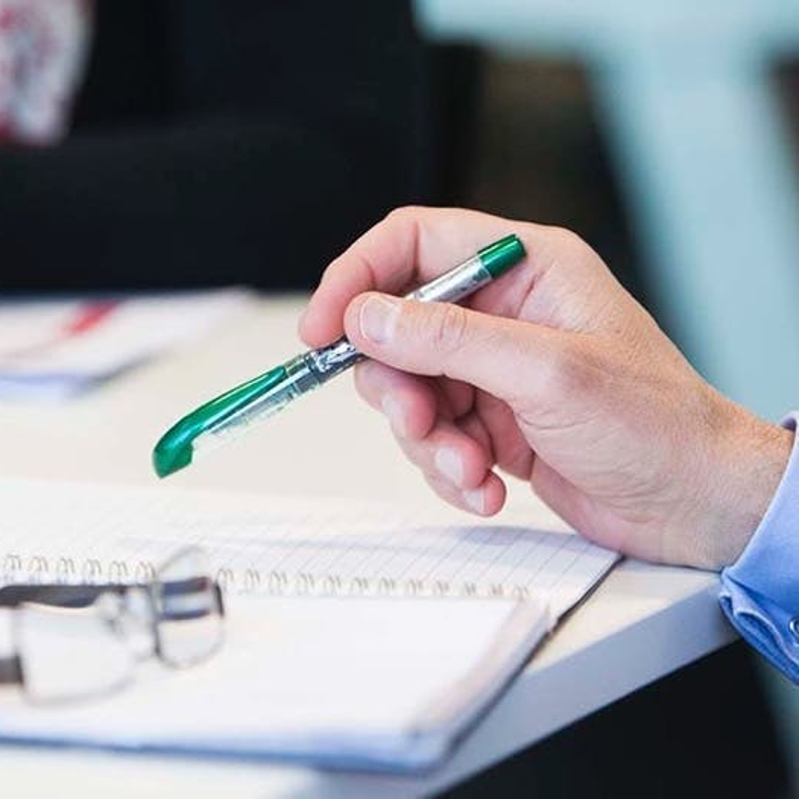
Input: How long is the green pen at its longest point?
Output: 13.7 cm
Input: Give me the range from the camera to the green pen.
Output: 99.0 cm
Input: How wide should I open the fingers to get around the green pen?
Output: 1.2 cm
